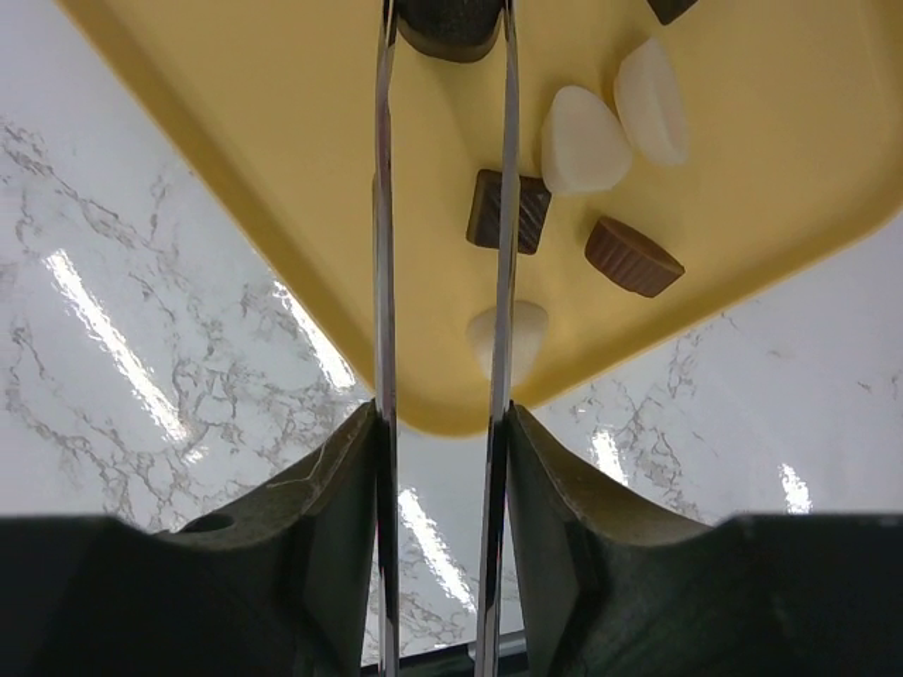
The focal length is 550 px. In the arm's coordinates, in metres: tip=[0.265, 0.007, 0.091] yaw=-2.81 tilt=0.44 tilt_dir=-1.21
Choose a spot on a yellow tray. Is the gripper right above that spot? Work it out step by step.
Yellow tray: pixel (258, 88)
Spot straight below the gripper: (446, 309)
Error right in the picture ≈ -0.063 m
Error up in the picture ≈ 0.082 m
Picture right, in the arm's axes = (cos(yaw), sin(yaw)) = (cos(-2.81), sin(-2.81)) = (-0.946, -0.326)
Picture up, in the arm's axes = (-sin(yaw), cos(yaw)) = (0.326, -0.946)
Move = error right · picture right + error up · picture up = -0.063 · (-0.946, -0.326) + 0.082 · (0.326, -0.946) = (0.086, -0.057) m
New position = tip + move = (0.265, 0.007) + (0.086, -0.057) = (0.351, -0.050) m
Length of the move = √(0.086² + (-0.057)²) = 0.103 m
Lined up (within 0.02 m)? 0.103 ≥ 0.02, so no
